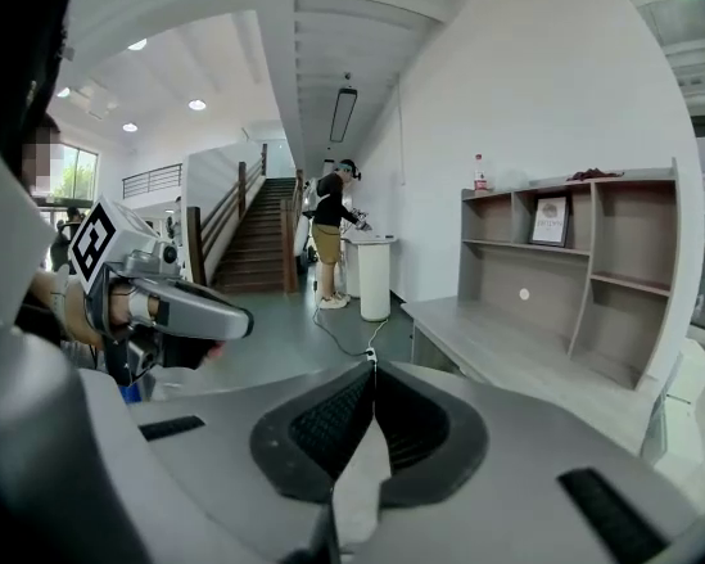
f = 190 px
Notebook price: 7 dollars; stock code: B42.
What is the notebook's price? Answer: The notebook costs 7 dollars.
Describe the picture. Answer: A wide-angle view of a bright indoor space shows a gripper in front, a person standing at a white table, a staircase behind, and a grey desk with shelves on the right.
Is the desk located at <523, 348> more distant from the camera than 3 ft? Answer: no
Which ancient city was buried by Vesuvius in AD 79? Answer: Pompeii
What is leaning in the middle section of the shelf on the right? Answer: It is a framed picture or certificate with a dark frame.
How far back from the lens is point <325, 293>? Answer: Approximately 8 ft.
